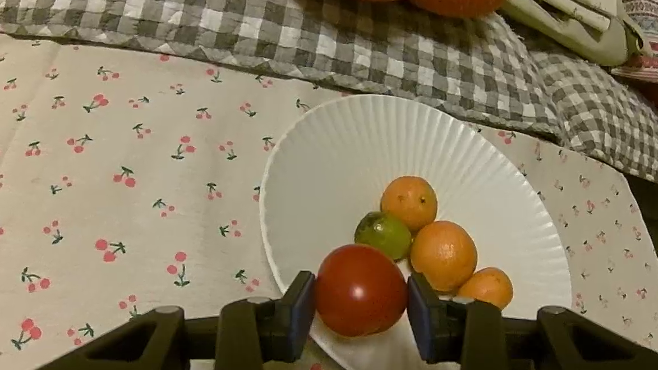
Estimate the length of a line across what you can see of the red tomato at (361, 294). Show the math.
True size ≈ 3.4 cm
Endpoints: (361, 245), (361, 336)
Size in the image = 336 - 245 = 91 px
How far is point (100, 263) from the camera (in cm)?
18.3
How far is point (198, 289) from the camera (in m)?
0.20
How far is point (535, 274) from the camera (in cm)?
26.6
